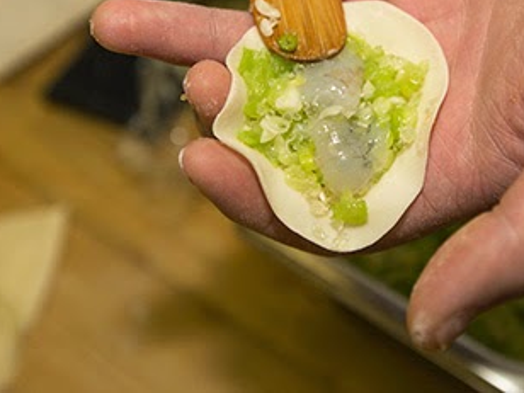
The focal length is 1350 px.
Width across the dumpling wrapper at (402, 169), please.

I'd estimate 7.2 cm.

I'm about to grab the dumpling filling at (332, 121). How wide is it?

Something like 5.2 cm.

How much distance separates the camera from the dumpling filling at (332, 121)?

About 40.9 cm.

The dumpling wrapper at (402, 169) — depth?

39.9 cm or so.

